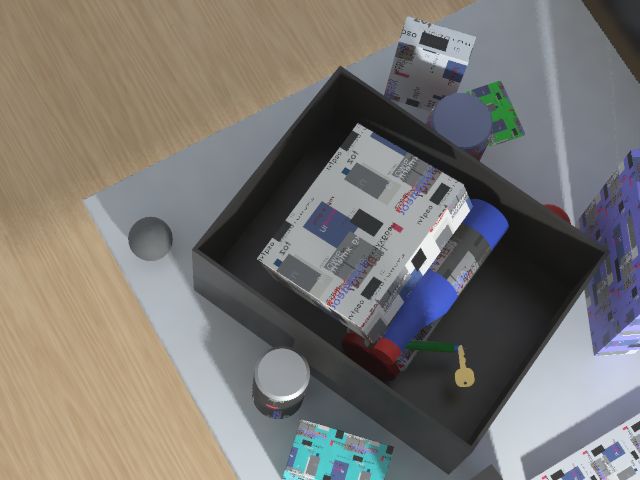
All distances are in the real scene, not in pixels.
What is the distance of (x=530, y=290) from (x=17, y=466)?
46.17 inches

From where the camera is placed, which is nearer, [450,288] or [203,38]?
[450,288]

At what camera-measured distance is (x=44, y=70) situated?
2822mm

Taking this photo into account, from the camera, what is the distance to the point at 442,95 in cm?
184.1

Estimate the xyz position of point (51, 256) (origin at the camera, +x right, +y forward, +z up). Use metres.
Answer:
(-0.520, 2.701, -0.032)

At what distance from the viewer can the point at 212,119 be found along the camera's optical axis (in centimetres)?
281.5

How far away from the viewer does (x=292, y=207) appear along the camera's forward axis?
6.027 ft

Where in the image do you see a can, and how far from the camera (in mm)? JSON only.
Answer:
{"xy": [280, 382], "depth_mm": 1641}

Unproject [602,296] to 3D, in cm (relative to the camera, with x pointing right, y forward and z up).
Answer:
(35.5, 175.3, -7.1)

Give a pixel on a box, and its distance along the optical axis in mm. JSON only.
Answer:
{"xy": [366, 232], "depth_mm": 1635}

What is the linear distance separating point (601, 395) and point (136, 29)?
4.755ft

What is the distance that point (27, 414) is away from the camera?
2.602 metres

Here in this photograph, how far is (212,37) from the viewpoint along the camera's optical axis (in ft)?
9.421

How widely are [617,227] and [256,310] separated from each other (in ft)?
1.461

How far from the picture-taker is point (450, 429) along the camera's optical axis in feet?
5.772

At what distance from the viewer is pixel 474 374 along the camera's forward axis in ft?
5.853

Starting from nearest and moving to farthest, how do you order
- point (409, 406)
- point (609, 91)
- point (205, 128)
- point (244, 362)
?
point (409, 406) → point (244, 362) → point (609, 91) → point (205, 128)

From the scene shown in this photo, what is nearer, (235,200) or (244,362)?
(235,200)

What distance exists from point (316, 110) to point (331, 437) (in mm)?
405
